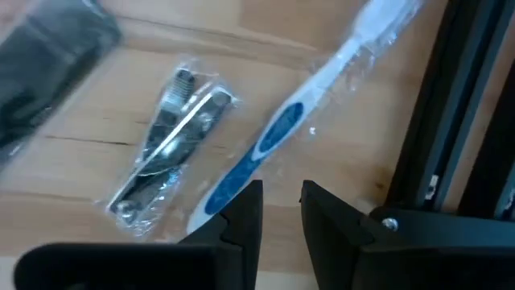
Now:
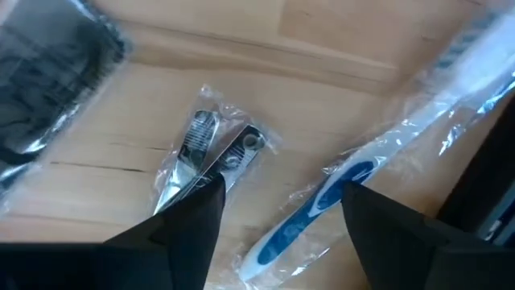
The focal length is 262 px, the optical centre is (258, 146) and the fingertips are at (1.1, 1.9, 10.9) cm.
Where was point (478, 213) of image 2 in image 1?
[419, 170]
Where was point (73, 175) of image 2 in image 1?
[67, 150]
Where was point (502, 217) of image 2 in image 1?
[437, 171]
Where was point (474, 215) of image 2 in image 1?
[417, 174]
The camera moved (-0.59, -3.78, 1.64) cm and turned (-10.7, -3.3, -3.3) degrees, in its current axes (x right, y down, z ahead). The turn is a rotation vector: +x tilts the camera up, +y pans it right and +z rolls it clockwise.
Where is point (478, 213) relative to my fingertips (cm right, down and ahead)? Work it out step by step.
In image 1: (419, 170)
Lens distortion: small
Corrected for the turn = (419, 170) rotated by (10.7, 3.3, 3.3) degrees = (440, 131)
Disparity in y = 131 − 213 = -82 px
Pixels from centre = 131 − 146 = -15 px
Depth = (focal length × move down − pixels from centre × move ahead) ÷ disparity = (262 × (-3.78) − (-15) × 1.64) ÷ (-82) = (-990.36 − (-24.6)) ÷ (-82) = -965.76 ÷ (-82) = 11.8 cm
Right of the camera = (x − centre x) × depth ÷ focal length = (478 − 258) × 11.8 ÷ 262 = 9.9 cm
Down from the camera = (y − centre y) × depth ÷ focal length = (213 − 146) × 11.8 ÷ 262 = 3.0 cm
From the fingertips = (right, down, depth) − fingertips = (9.9, 3.0, 11.8) − (1.1, 1.9, 10.9) = (8.8, 1.1, 0.9) cm
Would the fingertips close on that exact spot? no
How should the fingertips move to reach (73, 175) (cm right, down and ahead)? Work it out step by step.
In image 1: (67, 150)
Lens distortion: small
Corrected for the turn = (67, 150) rotated by (10.7, 3.3, 3.3) degrees = (87, 91)
Disparity in y = 91 − 175 = -84 px
Pixels from centre = 91 − 146 = -55 px
Depth = (focal length × move down − pixels from centre × move ahead) ÷ disparity = (262 × (-3.78) − (-55) × 1.64) ÷ (-84) = (-990.36 − (-90.2)) ÷ (-84) = -900.16 ÷ (-84) = 10.7 cm
Right of the camera = (x − centre x) × depth ÷ focal length = (73 − 258) × 10.7 ÷ 262 = -7.6 cm
Down from the camera = (y − centre y) × depth ÷ focal length = (175 − 146) × 10.7 ÷ 262 = 1.2 cm
From the fingertips = (right, down, depth) − fingertips = (-7.6, 1.2, 10.7) − (1.1, 1.9, 10.9) = (-8.7, -0.7, -0.2) cm
Would the fingertips close on that exact spot? no
